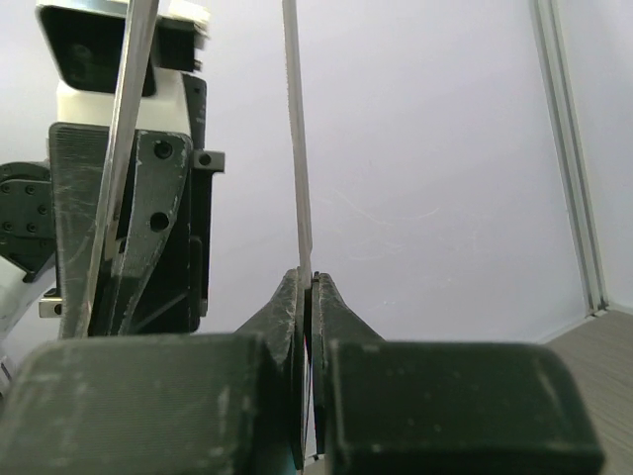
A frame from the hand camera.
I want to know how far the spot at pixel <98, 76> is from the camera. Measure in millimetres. 175 mm
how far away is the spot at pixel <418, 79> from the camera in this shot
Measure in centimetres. 64.7 cm
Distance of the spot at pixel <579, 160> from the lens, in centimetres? 72.1 cm
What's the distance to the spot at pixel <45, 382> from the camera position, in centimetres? 3.4 cm
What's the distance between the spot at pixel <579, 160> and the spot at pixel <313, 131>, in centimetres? 51.1 cm
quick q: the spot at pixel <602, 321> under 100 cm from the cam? yes
